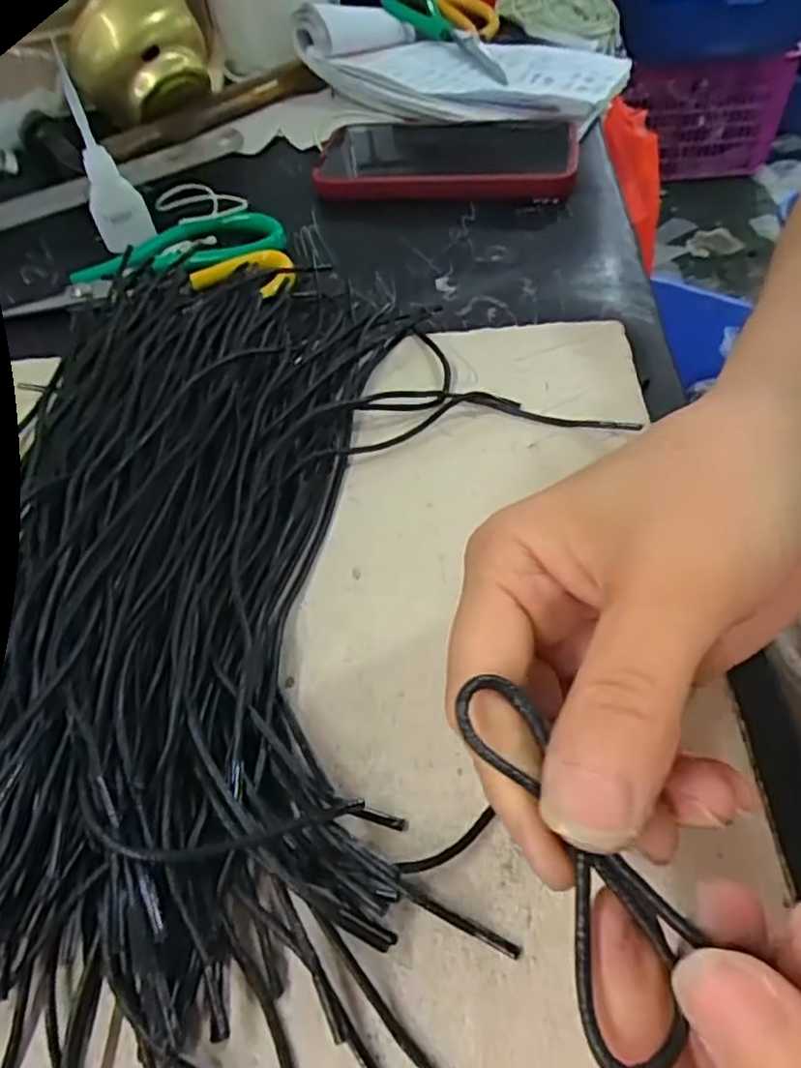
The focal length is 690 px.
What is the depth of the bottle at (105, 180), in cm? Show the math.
Edges: (51, 42), (149, 240)
Physical size ≈ 12.5 cm
Size in pixels = √((149 - 51)² + (240 - 42)²) = 221 px
Distance = focal length · physical size / size in pixels = 690 · 12.5 / 221 = 39.0 cm
